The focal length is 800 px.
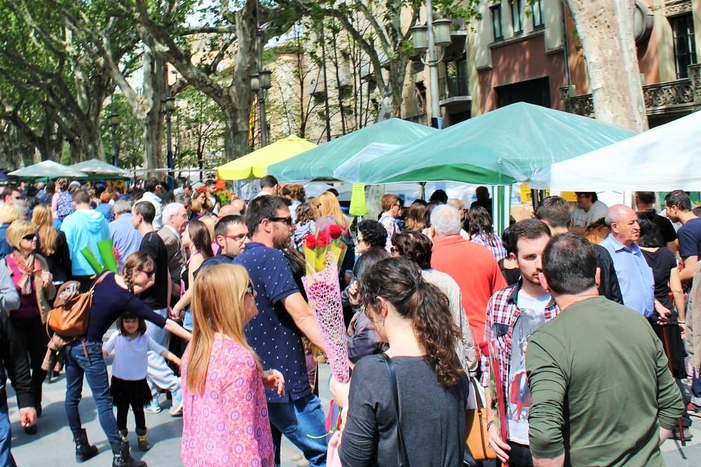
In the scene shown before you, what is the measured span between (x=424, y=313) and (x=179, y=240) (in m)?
5.75

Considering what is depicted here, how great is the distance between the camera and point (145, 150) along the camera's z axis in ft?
92.6

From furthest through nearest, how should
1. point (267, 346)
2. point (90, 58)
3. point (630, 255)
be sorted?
point (90, 58)
point (630, 255)
point (267, 346)

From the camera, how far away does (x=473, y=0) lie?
24.0 metres

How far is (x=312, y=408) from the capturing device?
4367 mm

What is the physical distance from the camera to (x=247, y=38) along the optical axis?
2130 centimetres

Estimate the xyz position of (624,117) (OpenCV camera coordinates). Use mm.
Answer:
(3685, -1567, 10789)

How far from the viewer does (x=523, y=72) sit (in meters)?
29.9

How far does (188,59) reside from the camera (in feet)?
71.6

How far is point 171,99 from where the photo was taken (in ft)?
93.3

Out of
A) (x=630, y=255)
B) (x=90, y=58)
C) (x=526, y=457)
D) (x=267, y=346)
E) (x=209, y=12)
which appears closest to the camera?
(x=526, y=457)

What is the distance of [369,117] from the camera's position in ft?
136

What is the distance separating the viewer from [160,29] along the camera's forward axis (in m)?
20.9

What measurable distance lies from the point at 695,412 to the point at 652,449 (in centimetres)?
428

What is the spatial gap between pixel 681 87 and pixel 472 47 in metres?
10.6

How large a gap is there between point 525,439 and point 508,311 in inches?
23.4

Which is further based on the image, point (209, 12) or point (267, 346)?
point (209, 12)

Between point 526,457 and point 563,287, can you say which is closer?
point 563,287

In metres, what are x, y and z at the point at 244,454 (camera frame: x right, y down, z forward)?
(-0.42, 0.89, 3.22)

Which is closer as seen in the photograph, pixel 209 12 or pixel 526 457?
pixel 526 457

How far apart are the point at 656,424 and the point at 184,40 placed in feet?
88.0

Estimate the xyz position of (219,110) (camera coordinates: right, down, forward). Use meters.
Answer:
(-7.43, -6.98, 45.31)

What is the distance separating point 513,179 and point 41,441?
4781 mm
